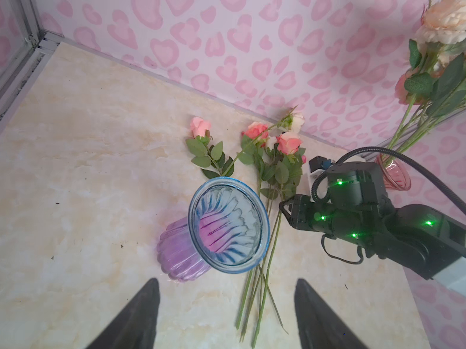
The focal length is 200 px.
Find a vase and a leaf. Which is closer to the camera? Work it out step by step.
Vase: at (219, 237), depth ≈ 24.8 cm
Leaf: at (196, 146), depth ≈ 48.0 cm
Comparison: 24.8 < 48.0
Answer: vase
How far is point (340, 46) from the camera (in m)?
0.517
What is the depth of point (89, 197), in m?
0.365
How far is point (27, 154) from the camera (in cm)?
35.1
